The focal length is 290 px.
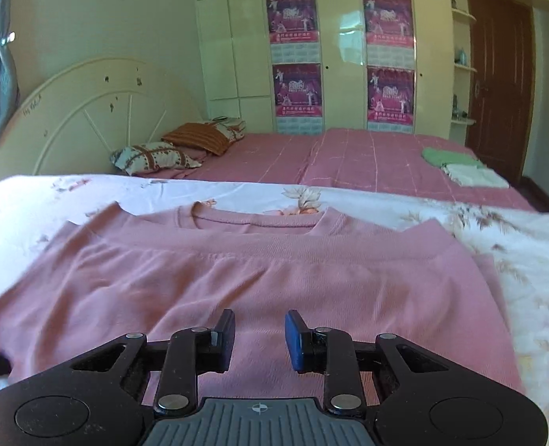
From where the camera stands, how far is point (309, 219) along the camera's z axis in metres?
0.332

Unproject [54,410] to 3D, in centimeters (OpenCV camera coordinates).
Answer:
(-4.7, 3.9, 3.9)

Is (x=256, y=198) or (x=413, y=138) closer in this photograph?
(x=256, y=198)

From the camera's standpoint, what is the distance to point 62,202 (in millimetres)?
434

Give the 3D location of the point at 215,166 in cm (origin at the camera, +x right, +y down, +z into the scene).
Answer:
(-28.9, -28.3, 141.9)

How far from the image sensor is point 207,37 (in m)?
2.005

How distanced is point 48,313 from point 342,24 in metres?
2.352

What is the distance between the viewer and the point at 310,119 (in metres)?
2.236

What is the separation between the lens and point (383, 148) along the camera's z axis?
137.5 cm

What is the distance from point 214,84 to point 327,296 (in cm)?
241.6

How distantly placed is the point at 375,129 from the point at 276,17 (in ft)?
3.850

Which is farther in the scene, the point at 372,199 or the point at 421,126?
the point at 421,126

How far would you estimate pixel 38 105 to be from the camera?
2.654 ft

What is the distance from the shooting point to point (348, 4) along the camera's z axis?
1.690 metres

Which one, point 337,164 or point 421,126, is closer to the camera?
point 337,164

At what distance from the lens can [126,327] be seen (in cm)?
19.5

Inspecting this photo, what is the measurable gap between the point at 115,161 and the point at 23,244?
1061 millimetres

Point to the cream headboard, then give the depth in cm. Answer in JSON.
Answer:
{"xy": [102, 111], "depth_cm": 117.9}
